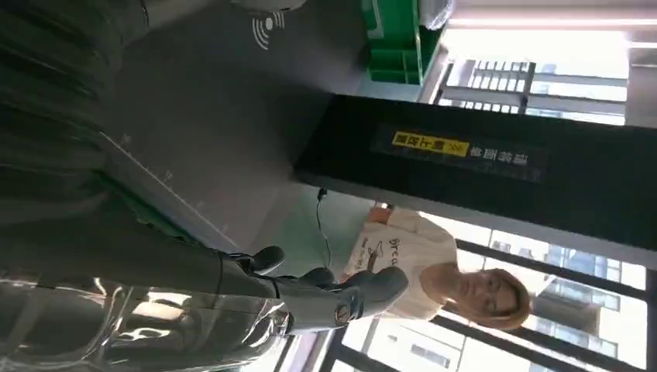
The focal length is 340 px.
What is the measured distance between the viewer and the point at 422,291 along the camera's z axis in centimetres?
112.4

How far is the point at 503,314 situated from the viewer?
0.944 meters

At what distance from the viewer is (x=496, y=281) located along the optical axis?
97.7 centimetres

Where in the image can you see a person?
(427, 264)
